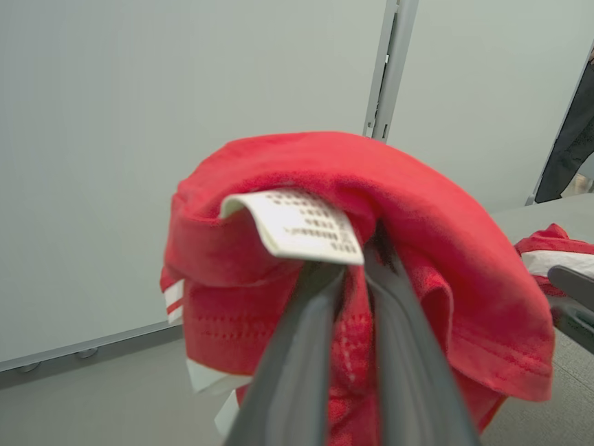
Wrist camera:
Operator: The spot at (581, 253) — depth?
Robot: It's roughly 0.399 metres from the lens.
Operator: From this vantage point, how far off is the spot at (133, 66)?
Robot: I'd say 0.496 metres.
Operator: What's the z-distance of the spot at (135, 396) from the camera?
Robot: That's 0.652 metres.
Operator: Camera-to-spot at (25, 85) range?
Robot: About 0.453 metres from the camera.
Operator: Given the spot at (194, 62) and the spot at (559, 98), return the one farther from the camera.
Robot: The spot at (559, 98).
